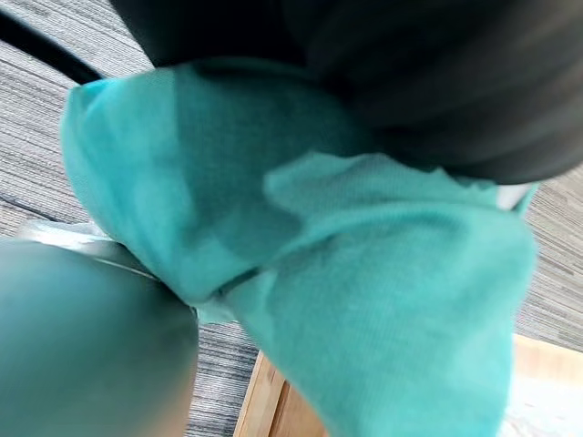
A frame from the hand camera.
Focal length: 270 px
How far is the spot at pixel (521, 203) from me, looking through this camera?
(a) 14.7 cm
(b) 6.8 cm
(b)

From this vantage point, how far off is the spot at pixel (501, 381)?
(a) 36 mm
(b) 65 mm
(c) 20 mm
(b)

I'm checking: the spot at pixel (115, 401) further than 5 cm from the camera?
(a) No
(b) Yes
(b)

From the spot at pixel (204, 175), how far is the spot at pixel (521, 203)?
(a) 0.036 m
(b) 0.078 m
(b)

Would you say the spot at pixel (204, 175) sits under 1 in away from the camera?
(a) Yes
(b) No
(b)

